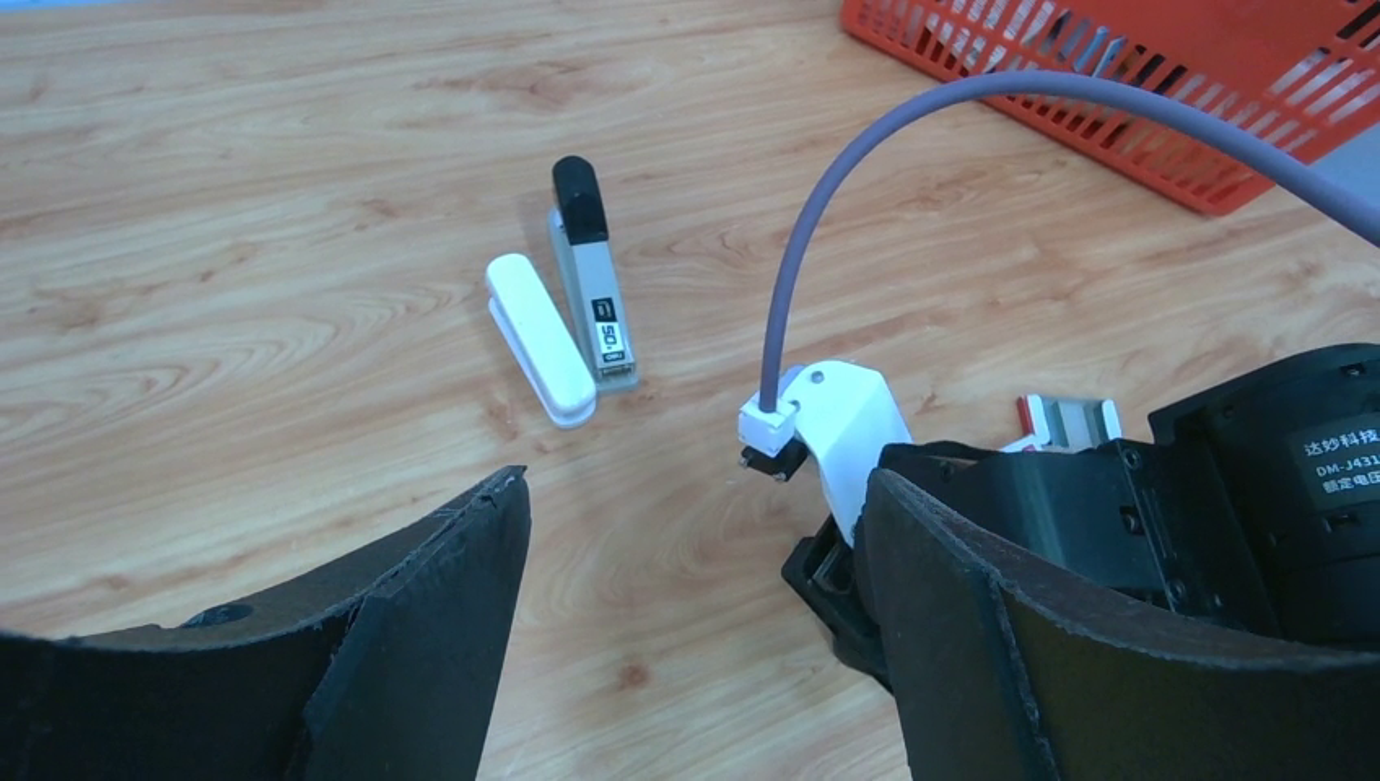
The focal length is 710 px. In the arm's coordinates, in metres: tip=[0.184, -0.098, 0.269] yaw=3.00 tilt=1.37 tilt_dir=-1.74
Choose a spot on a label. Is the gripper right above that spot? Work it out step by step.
Label: pixel (1338, 446)
Where the gripper would land: (631, 649)
Error right in the picture ≈ 0.157 m
Error up in the picture ≈ 0.015 m
Picture right, in the arm's axes = (cos(yaw), sin(yaw)) = (cos(3.00), sin(3.00)) = (-0.990, 0.141)
Picture up, in the arm's axes = (-sin(yaw), cos(yaw)) = (-0.141, -0.990)
Move = error right * picture right + error up * picture up = 0.157 * (-0.990, 0.141) + 0.015 * (-0.141, -0.990) = (-0.158, 0.007) m
New position = tip + move = (0.184, -0.098) + (-0.158, 0.007) = (0.026, -0.091) m
Distance to move = sqrt((-0.158)^2 + 0.007^2) = 0.158 m
Lined up (within 0.02 m)? 0.158 >= 0.02, so no
